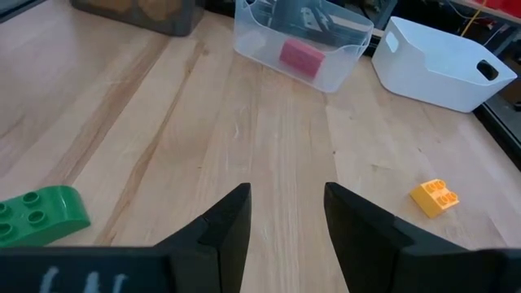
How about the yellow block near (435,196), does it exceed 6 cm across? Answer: no
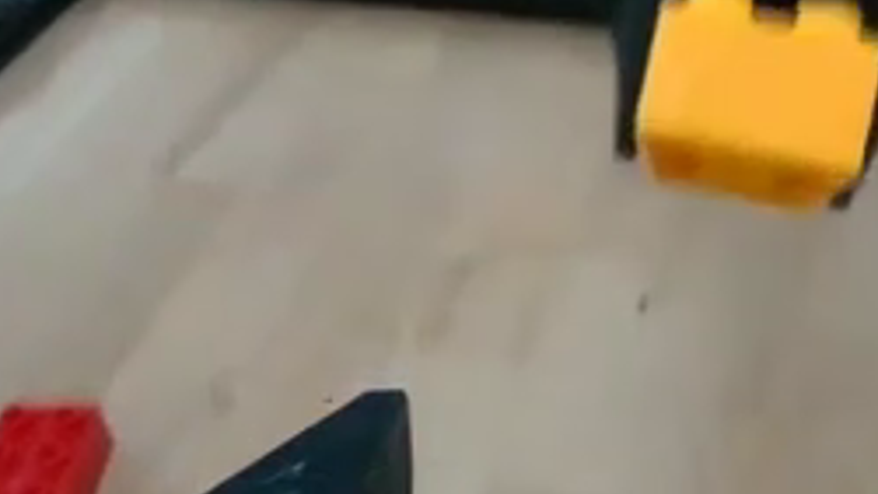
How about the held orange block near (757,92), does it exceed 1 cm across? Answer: yes
